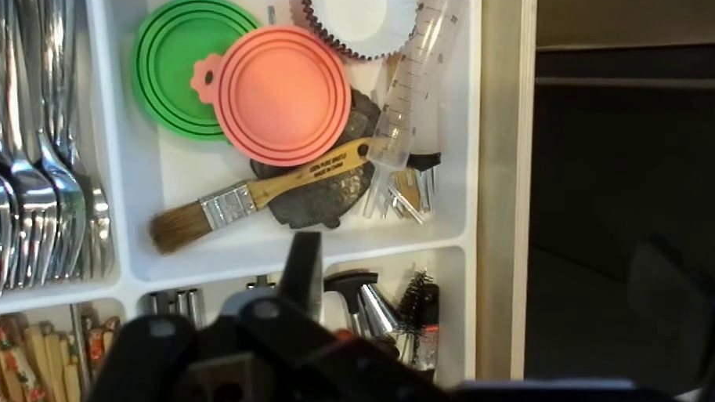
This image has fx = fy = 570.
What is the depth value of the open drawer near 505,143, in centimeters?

39.0

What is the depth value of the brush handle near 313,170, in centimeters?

39.8

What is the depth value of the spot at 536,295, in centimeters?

86.1

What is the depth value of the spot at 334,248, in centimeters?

40.2

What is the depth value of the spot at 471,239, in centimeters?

42.6

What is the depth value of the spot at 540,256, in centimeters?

85.0

